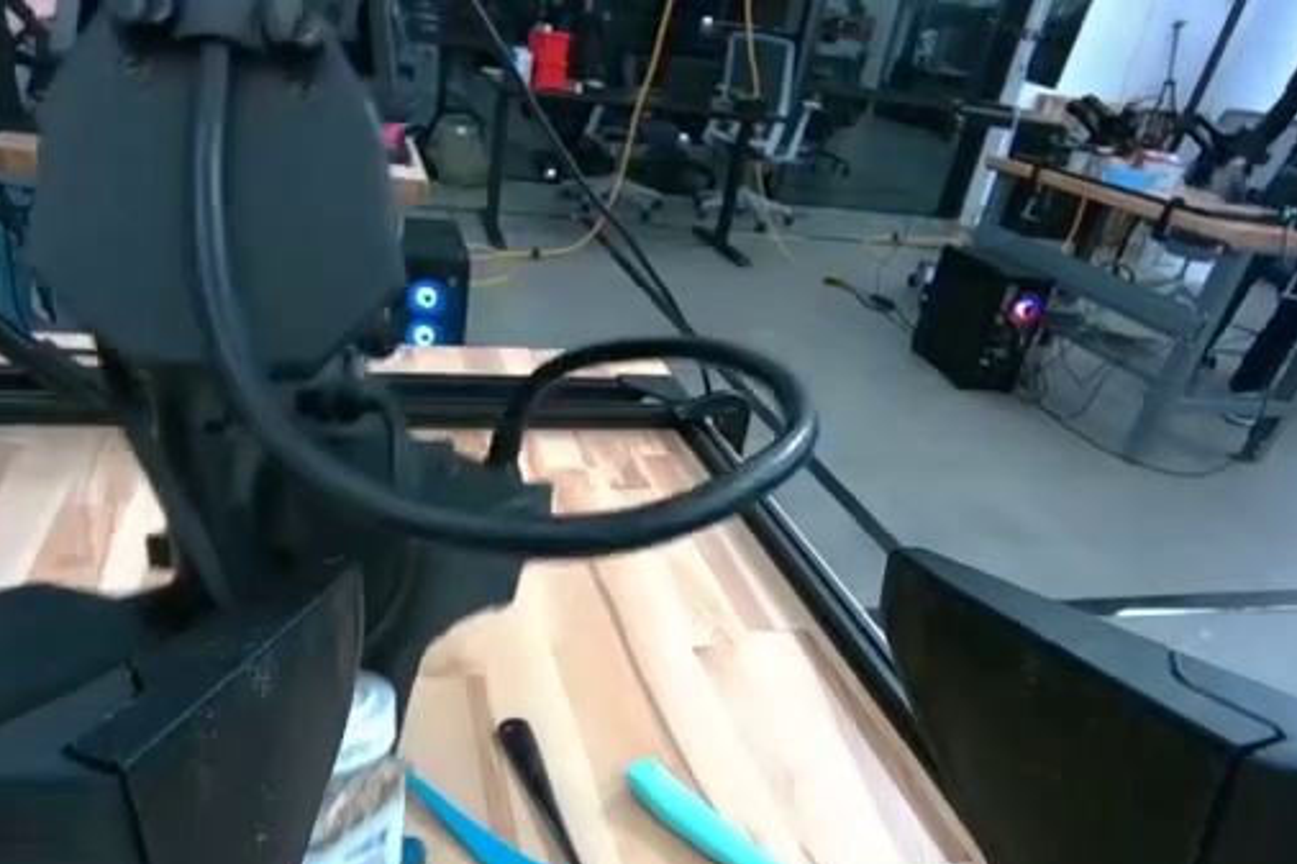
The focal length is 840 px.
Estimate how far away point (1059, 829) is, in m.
0.08
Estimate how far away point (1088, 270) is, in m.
3.20
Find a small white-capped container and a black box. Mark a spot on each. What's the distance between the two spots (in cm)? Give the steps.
Small white-capped container: pixel (355, 849), depth: about 24.2 cm
Black box: pixel (983, 319), depth: about 333.6 cm
Offset across the image: about 186.0 cm
Depth offset = 333.6 - 24.2 = 309.4 cm
Distance = sqrt(offset across the image^2 + depth offset^2) = sqrt(186.0^2 + 309.4^2) = 361.0 cm
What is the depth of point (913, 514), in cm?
248.1
